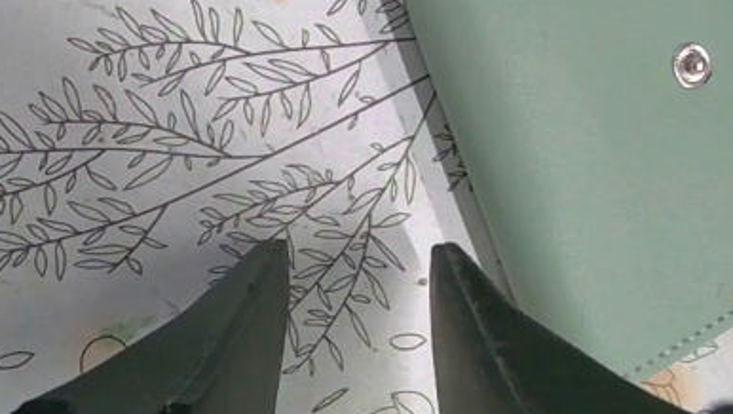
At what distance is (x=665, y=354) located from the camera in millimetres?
165

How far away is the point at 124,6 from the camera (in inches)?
5.58

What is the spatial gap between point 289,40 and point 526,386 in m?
0.090

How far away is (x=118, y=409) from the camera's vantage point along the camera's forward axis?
0.250ft

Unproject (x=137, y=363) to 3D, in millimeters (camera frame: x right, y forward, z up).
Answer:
(-25, 91, -17)

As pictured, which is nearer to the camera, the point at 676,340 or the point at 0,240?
the point at 0,240

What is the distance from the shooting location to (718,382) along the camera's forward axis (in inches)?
7.57

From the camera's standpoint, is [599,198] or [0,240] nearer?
[0,240]

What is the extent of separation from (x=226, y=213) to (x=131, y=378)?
0.216 feet

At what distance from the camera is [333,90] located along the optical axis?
0.156m

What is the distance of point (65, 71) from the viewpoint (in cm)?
13.9

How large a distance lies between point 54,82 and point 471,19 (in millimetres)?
74

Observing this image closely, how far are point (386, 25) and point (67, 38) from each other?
2.33 inches

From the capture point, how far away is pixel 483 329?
3.97 inches

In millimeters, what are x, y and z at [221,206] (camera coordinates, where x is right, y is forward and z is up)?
(-26, 150, 0)

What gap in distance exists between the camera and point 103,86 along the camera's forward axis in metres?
0.141

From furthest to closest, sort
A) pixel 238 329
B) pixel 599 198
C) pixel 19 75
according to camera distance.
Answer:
pixel 599 198 → pixel 19 75 → pixel 238 329

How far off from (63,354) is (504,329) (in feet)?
0.263

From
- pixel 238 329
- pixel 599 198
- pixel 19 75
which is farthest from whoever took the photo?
pixel 599 198

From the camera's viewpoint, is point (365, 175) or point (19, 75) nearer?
point (19, 75)

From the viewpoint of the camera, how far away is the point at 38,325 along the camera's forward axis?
0.459 ft

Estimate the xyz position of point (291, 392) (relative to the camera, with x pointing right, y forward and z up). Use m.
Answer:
(-0.014, 0.156, -0.035)

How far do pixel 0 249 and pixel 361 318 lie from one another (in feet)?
0.217
